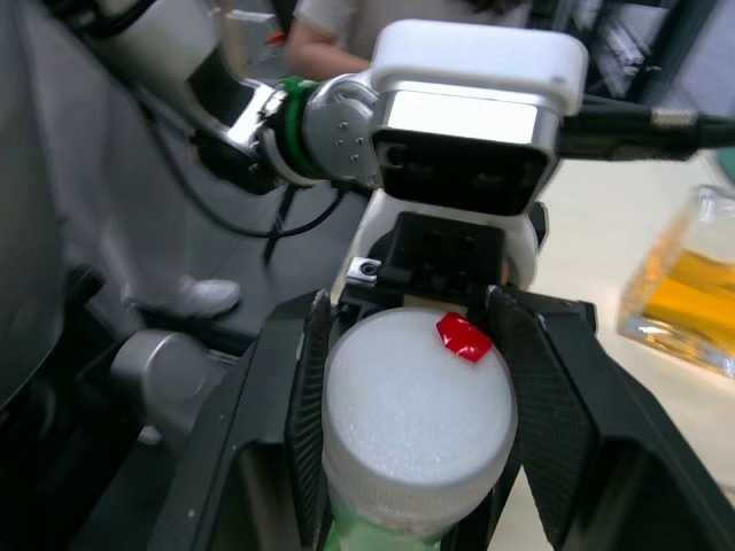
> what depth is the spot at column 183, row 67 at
26.1cm.
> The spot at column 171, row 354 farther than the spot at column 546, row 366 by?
35.8cm.
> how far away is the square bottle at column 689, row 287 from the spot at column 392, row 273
28.8cm.
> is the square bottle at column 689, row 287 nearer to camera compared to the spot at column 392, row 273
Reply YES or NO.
NO.
